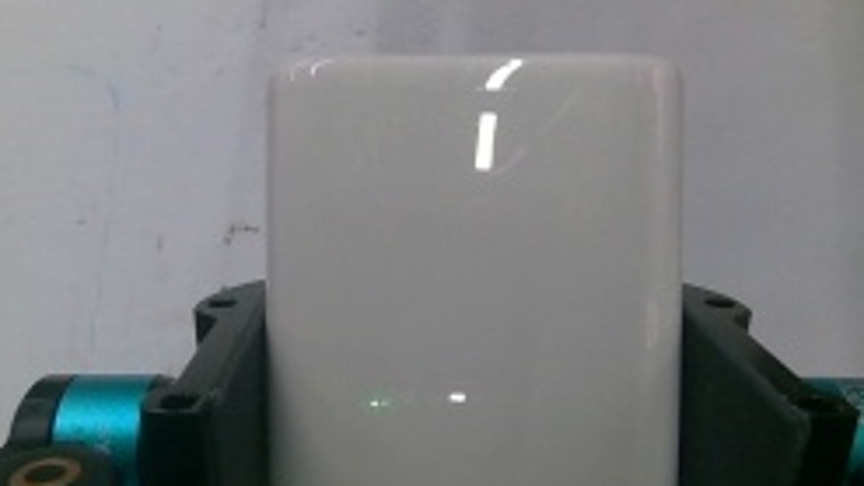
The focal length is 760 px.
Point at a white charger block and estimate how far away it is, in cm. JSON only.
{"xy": [473, 215], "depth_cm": 8.6}
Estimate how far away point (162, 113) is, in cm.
32.6
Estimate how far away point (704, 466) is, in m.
0.086
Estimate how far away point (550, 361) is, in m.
0.086
